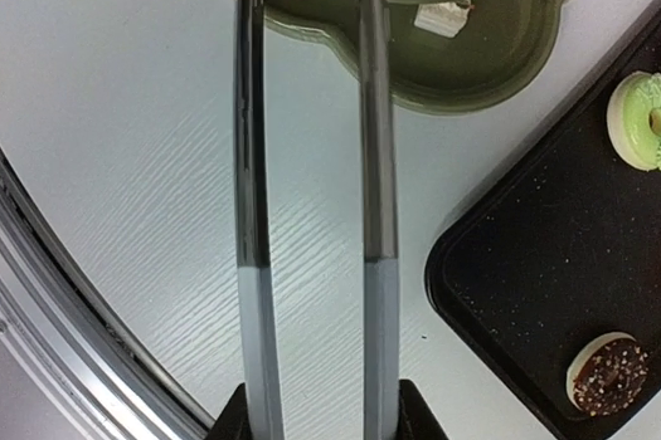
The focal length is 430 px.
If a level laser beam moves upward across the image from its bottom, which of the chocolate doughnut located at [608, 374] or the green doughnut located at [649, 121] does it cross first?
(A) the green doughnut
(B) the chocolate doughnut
B
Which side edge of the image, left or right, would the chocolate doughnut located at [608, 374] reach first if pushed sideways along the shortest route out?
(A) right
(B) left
A
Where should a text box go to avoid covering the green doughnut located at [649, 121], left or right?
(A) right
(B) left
B
